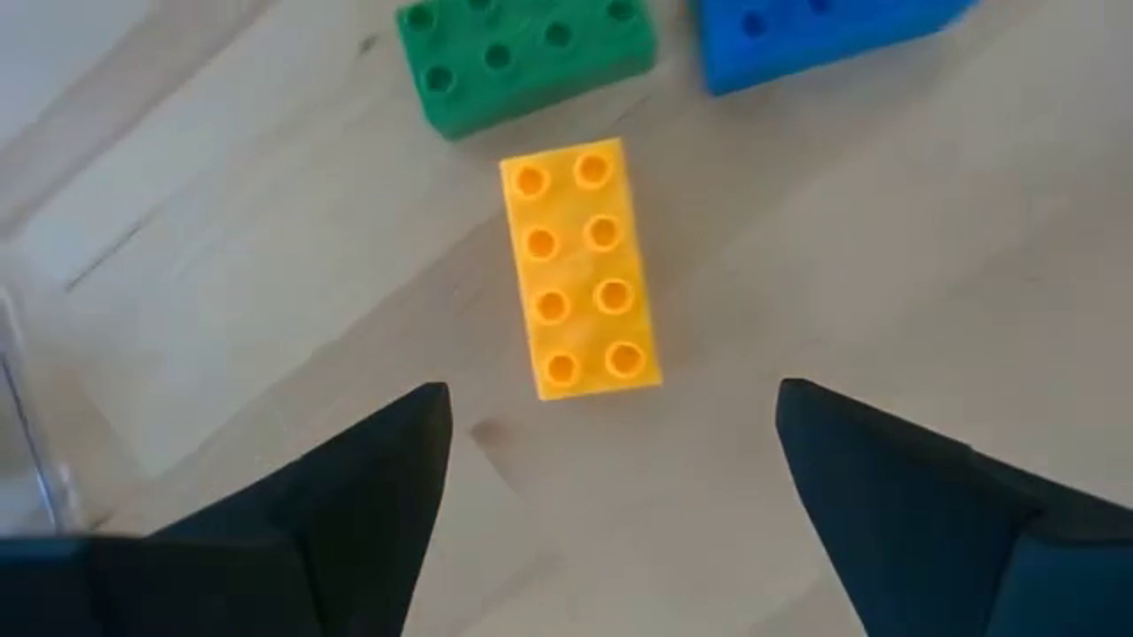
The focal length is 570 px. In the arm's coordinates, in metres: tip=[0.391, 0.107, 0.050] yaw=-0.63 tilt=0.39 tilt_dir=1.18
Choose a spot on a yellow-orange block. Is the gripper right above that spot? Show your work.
Yellow-orange block: pixel (579, 268)
Spot straight below the gripper: (619, 391)
Gap right in the image ≈ -0.010 m
Gap up in the image ≈ 0.031 m
Image right, in the arm's axes = (cos(yaw), sin(yaw)) = (cos(-0.63), sin(-0.63)) = (0.808, -0.589)
Image up, in the arm's axes = (-sin(yaw), cos(yaw)) = (0.589, 0.808)
Move = gap right * image right + gap up * image up = -0.010 * (0.808, -0.589) + 0.031 * (0.589, 0.808) = (0.010, 0.031) m
Goal = tip + move = (0.391, 0.107) + (0.010, 0.031) = (0.401, 0.138) m
Distance to move = sqrt(0.010^2 + 0.031^2) = 0.033 m
Lined up (within 0.02 m)? 0.033 >= 0.02, so no
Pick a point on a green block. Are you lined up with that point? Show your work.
Green block: pixel (528, 64)
Spot straight below the gripper: (619, 391)
Gap right in the image ≈ -0.024 m
Gap up in the image ≈ 0.085 m
Image right, in the arm's axes = (cos(yaw), sin(yaw)) = (cos(-0.63), sin(-0.63)) = (0.808, -0.589)
Image up, in the arm's axes = (-sin(yaw), cos(yaw)) = (0.589, 0.808)
Move = gap right * image right + gap up * image up = -0.024 * (0.808, -0.589) + 0.085 * (0.589, 0.808) = (0.031, 0.083) m
Goal = tip + move = (0.391, 0.107) + (0.031, 0.083) = (0.422, 0.190) m
Distance to move = sqrt(0.031^2 + 0.083^2) = 0.089 m
Lined up (within 0.02 m)? 0.089 >= 0.02, so no
